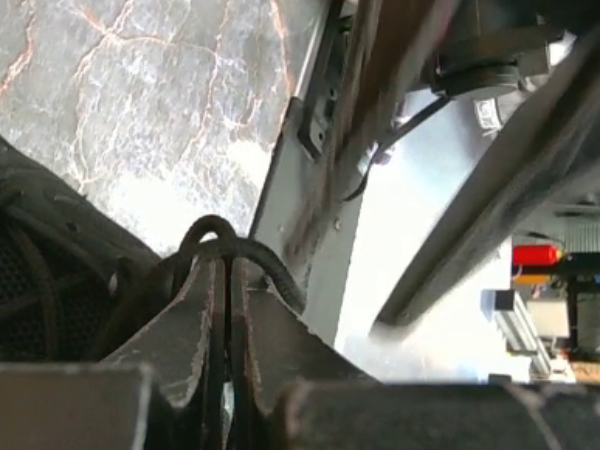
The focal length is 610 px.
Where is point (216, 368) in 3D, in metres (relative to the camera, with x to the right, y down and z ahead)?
(-0.011, 0.019, 0.083)

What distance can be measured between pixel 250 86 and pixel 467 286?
0.458m

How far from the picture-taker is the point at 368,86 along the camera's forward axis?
0.103 m

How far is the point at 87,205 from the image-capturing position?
0.161 m

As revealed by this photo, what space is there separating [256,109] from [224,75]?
34 millimetres

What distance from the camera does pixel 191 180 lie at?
31.1 cm

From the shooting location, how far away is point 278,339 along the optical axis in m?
0.092

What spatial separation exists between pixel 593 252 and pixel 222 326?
4078mm

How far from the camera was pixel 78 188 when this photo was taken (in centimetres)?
24.6

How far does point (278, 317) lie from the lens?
10.1cm

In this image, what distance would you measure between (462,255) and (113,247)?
0.081 m

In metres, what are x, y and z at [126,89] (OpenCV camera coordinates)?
(-0.081, -0.063, 0.272)

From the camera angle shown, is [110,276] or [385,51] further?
[110,276]

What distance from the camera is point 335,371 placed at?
8.1 centimetres

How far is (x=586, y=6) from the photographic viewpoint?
130 millimetres

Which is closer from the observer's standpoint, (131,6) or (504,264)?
(131,6)

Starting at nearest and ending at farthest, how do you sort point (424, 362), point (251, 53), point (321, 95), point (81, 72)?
1. point (81, 72)
2. point (251, 53)
3. point (321, 95)
4. point (424, 362)
